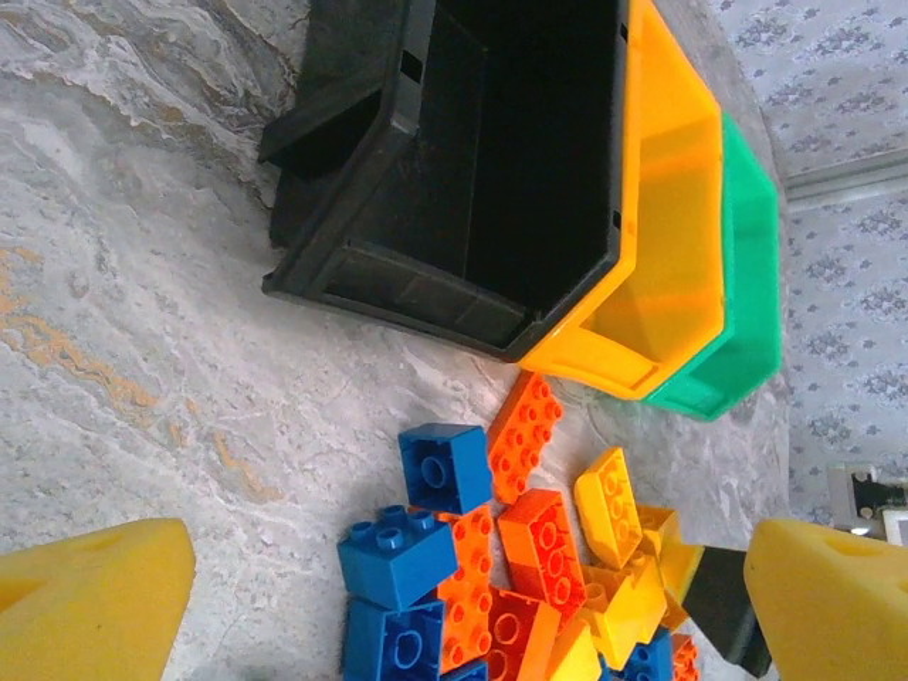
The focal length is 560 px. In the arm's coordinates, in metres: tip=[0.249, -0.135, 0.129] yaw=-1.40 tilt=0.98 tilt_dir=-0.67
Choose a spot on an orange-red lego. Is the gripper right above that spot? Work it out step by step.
Orange-red lego: pixel (525, 422)
Where the gripper would land: (186, 492)
Gap right in the image ~ 0.161 m
Gap up in the image ~ 0.021 m
Image right, in the arm's axes = (cos(yaw), sin(yaw)) = (cos(-1.40), sin(-1.40)) = (0.170, -0.985)
Image up, in the arm's axes = (-sin(yaw), cos(yaw)) = (0.985, 0.170)
Move = gap right * image right + gap up * image up = 0.161 * (0.170, -0.985) + 0.021 * (0.985, 0.170) = (0.048, -0.155) m
Target = tip + move = (0.249, -0.135) + (0.048, -0.155) = (0.297, -0.290) m
Length of the move = sqrt(0.048**2 + (-0.155)**2) = 0.162 m
Lined up (within 0.02 m)? 0.162 >= 0.02, so no
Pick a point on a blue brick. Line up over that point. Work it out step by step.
Blue brick: pixel (399, 556)
Where the gripper would land: (186, 492)
Gap right in the image ~ 0.062 m
Gap up in the image ~ -0.025 m
Image right, in the arm's axes = (cos(yaw), sin(yaw)) = (cos(-1.40), sin(-1.40)) = (0.170, -0.985)
Image up, in the arm's axes = (-sin(yaw), cos(yaw)) = (0.985, 0.170)
Move = gap right * image right + gap up * image up = 0.062 * (0.170, -0.985) + (-0.025) * (0.985, 0.170) = (-0.014, -0.065) m
Target = tip + move = (0.249, -0.135) + (-0.014, -0.065) = (0.235, -0.200) m
Length of the move = sqrt((-0.014)**2 + (-0.065)**2) = 0.066 m
Lined up before the move (within 0.02 m)? 0.066 >= 0.02, so no
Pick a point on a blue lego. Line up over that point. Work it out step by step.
Blue lego: pixel (446, 454)
Where the gripper would land: (186, 492)
Gap right in the image ~ 0.092 m
Gap up in the image ~ 0.009 m
Image right, in the arm's axes = (cos(yaw), sin(yaw)) = (cos(-1.40), sin(-1.40)) = (0.170, -0.985)
Image up, in the arm's axes = (-sin(yaw), cos(yaw)) = (0.985, 0.170)
Move = gap right * image right + gap up * image up = 0.092 * (0.170, -0.985) + 0.009 * (0.985, 0.170) = (0.025, -0.089) m
Target = tip + move = (0.249, -0.135) + (0.025, -0.089) = (0.274, -0.224) m
Length of the move = sqrt(0.025**2 + (-0.089)**2) = 0.092 m
Lined up before the move (within 0.02 m)? 0.092 >= 0.02, so no
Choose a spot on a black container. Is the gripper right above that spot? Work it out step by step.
Black container: pixel (449, 199)
Where the gripper would land: (186, 492)
Gap right in the image ~ 0.110 m
Gap up in the image ~ 0.126 m
Image right, in the arm's axes = (cos(yaw), sin(yaw)) = (cos(-1.40), sin(-1.40)) = (0.170, -0.985)
Image up, in the arm's axes = (-sin(yaw), cos(yaw)) = (0.985, 0.170)
Move = gap right * image right + gap up * image up = 0.110 * (0.170, -0.985) + 0.126 * (0.985, 0.170) = (0.143, -0.087) m
Target = tip + move = (0.249, -0.135) + (0.143, -0.087) = (0.392, -0.222) m
Length of the move = sqrt(0.143**2 + (-0.087)**2) = 0.167 m
Lined up (within 0.02 m)? 0.167 >= 0.02, so no
